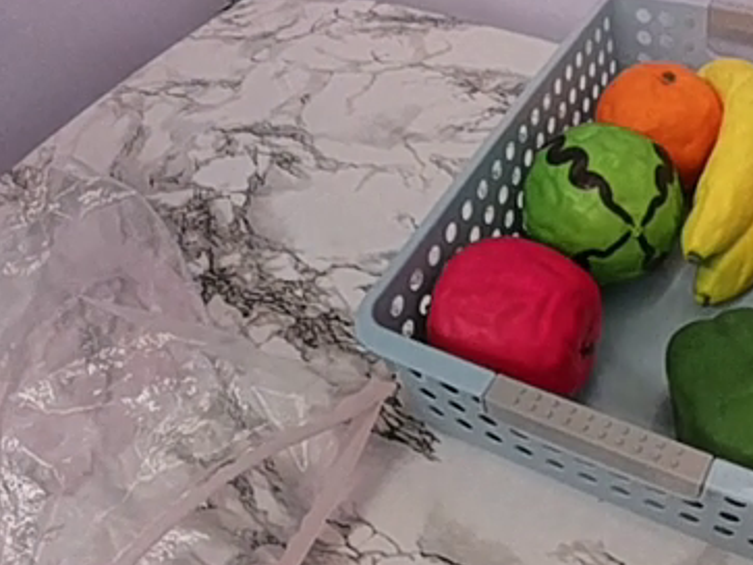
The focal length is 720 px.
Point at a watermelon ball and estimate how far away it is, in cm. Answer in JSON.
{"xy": [606, 204], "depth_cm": 30.0}
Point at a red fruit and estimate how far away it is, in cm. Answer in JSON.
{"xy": [513, 308], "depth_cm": 27.1}
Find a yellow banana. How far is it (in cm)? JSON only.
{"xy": [731, 192], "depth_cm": 29.9}
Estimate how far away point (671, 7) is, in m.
0.371
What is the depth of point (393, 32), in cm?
58.0
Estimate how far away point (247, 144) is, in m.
0.525
